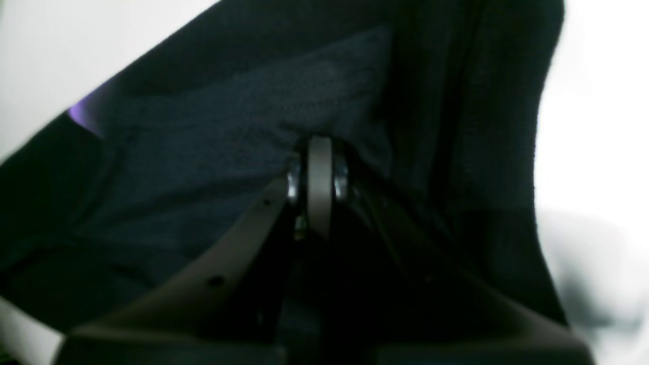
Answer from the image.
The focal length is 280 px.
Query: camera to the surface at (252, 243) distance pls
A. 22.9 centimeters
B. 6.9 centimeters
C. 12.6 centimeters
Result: B
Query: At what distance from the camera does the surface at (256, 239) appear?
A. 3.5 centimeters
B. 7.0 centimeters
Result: B
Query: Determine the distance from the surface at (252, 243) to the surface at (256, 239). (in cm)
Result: 0.2 centimeters.
